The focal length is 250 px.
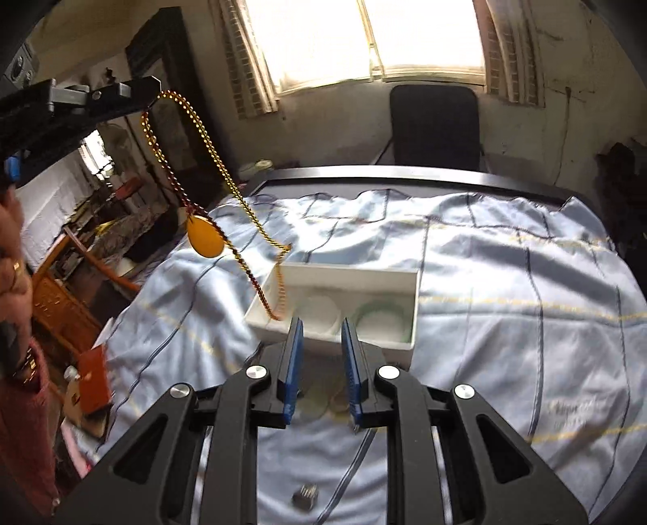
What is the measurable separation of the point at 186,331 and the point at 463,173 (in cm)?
61.6

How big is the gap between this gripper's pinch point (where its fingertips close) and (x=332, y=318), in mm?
168

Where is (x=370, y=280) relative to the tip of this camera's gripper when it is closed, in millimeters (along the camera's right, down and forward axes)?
(58, -17, 162)

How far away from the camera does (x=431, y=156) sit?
1.012 m

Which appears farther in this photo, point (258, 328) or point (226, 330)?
point (226, 330)

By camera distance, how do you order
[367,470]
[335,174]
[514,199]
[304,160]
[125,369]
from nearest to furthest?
[367,470]
[125,369]
[514,199]
[335,174]
[304,160]

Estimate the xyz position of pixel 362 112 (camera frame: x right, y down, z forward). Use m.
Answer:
(0.207, -0.769, 1.077)

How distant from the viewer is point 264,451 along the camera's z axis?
198mm

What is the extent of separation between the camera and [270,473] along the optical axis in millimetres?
179

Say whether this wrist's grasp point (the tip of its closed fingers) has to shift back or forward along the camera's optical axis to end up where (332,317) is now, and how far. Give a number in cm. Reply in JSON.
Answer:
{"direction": "forward", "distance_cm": 16.7}

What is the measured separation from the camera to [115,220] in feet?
7.018

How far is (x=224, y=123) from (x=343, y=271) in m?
1.591

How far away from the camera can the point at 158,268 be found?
1.442ft

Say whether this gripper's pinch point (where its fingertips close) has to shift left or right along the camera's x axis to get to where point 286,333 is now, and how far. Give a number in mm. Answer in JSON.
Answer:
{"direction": "left", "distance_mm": 38}

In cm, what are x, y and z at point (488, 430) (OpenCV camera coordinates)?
(4.9, 4.9, 4.8)

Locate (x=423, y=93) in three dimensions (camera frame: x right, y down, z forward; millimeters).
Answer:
(458, -767, 843)

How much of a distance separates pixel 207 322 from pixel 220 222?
288 mm

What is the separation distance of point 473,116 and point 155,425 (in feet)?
4.094

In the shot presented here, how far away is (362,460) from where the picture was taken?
0.174 metres

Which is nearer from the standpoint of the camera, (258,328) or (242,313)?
(258,328)

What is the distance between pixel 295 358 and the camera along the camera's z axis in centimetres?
9.0

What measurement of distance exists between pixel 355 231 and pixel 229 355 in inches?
10.75

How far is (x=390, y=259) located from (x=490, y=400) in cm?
23.5

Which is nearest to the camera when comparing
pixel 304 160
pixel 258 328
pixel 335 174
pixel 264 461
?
pixel 264 461

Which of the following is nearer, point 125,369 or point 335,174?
point 125,369

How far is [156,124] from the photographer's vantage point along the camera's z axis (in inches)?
52.05

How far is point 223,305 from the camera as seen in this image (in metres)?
0.336
